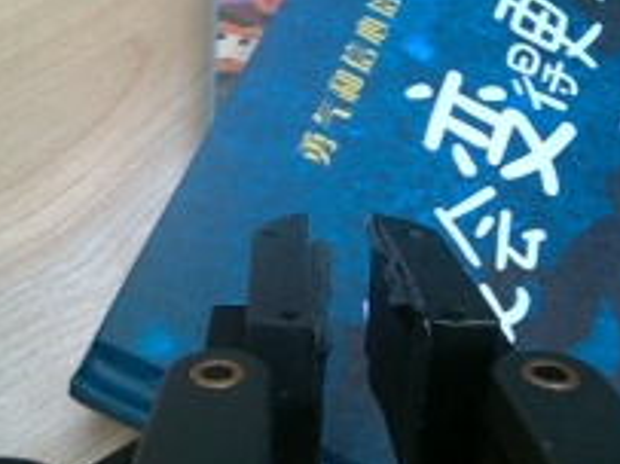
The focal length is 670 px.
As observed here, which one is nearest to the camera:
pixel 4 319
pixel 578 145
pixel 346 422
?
pixel 346 422

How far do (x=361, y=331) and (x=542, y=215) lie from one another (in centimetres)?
5.7

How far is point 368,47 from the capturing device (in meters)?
0.164

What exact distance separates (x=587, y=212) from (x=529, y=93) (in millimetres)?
34

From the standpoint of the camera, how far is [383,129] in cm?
15.2

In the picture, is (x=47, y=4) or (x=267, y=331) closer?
(x=267, y=331)

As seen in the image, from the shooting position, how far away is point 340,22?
16.4 cm

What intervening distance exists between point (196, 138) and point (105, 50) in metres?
0.034

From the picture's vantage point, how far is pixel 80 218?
0.502ft

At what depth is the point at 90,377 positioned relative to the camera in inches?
4.21

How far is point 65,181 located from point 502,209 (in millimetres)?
101

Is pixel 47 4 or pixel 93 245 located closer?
pixel 93 245

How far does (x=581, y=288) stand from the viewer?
0.147 metres

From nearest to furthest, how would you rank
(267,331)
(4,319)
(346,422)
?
(267,331)
(346,422)
(4,319)

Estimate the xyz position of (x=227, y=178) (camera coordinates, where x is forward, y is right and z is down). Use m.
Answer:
(0.131, -0.016, -0.010)

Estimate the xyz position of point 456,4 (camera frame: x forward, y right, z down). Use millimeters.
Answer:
(177, 38, -59)

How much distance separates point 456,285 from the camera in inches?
3.29

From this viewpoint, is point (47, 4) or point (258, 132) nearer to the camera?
point (258, 132)

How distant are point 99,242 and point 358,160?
0.205 feet

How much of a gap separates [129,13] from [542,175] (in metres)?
0.115

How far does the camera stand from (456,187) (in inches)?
5.91

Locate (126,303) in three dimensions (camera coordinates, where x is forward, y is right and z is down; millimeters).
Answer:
(111, -31, 12)

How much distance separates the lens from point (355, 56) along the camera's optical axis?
0.161 meters
